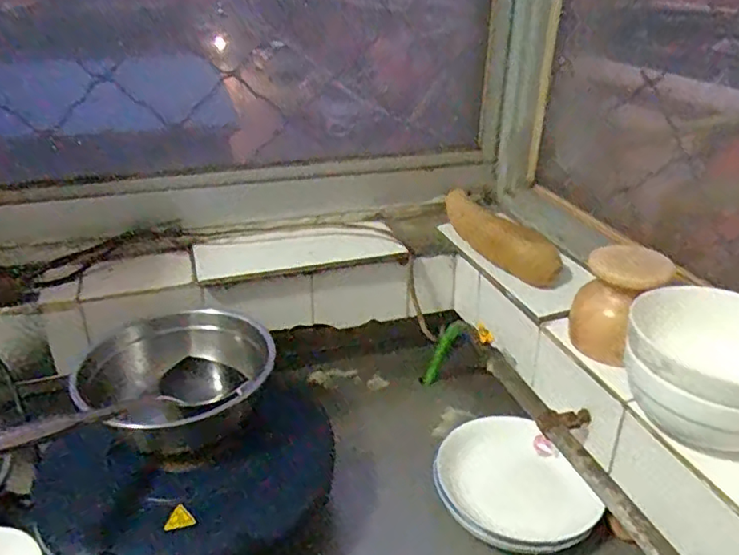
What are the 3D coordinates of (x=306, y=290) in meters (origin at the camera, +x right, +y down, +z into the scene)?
(-0.092, 0.019, 0.864)

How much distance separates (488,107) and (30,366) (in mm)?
777

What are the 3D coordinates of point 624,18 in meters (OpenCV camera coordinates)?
(0.352, -0.356, 0.815)

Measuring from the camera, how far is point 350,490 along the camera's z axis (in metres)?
0.717

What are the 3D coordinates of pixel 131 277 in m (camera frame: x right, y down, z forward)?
(-0.331, -0.001, 0.820)

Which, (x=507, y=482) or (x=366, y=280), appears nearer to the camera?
(x=507, y=482)

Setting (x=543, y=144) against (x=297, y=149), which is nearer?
(x=543, y=144)

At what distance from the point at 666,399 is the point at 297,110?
2.313 feet

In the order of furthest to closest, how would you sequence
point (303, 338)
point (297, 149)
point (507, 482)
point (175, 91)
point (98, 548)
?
point (297, 149)
point (303, 338)
point (175, 91)
point (507, 482)
point (98, 548)

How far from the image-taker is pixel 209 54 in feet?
2.504

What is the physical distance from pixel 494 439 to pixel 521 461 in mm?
43

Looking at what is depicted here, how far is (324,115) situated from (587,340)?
60.0cm

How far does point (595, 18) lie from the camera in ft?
2.756

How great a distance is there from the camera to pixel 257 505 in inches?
25.15

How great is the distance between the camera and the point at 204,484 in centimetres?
62.3

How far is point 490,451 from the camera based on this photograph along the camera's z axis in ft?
2.481

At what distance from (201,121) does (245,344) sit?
38.4 cm

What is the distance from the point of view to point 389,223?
957 mm

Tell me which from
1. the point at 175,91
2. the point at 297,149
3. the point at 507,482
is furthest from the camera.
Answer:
the point at 297,149

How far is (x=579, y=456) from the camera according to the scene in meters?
0.593

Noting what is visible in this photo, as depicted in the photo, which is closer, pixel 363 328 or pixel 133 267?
pixel 133 267

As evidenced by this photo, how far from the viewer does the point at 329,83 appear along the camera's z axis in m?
0.971

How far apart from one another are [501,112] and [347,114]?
271 mm
